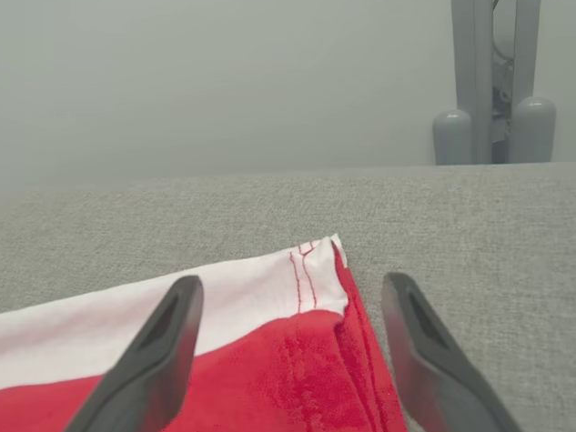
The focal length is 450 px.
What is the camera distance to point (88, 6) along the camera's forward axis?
21.15 inches

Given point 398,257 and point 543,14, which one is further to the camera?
point 543,14

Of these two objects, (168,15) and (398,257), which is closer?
(398,257)

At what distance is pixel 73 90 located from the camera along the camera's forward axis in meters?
0.630

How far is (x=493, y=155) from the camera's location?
0.481m

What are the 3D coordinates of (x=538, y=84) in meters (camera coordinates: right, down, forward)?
(0.240, -0.127, 0.438)

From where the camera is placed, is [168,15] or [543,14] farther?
[168,15]

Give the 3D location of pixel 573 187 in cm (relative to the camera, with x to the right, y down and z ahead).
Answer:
(12.3, -1.2, 19.4)

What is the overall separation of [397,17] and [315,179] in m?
0.251

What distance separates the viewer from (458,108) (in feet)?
1.537

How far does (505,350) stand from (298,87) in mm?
424

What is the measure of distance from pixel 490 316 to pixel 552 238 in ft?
0.153

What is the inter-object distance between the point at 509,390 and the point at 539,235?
0.242 feet

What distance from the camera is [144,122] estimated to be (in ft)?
2.046

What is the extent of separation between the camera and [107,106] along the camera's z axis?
628mm

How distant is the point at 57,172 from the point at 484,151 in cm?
62.8

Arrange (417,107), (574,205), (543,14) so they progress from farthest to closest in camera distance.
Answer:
(417,107) → (543,14) → (574,205)

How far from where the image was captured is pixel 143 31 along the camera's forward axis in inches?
21.06

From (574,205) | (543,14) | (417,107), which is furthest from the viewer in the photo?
(417,107)

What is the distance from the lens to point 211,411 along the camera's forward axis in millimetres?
147

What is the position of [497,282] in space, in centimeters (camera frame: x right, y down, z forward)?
(7.5, 2.4, 16.1)

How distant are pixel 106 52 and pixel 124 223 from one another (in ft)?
1.247

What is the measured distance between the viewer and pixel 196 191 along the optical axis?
29.1 centimetres
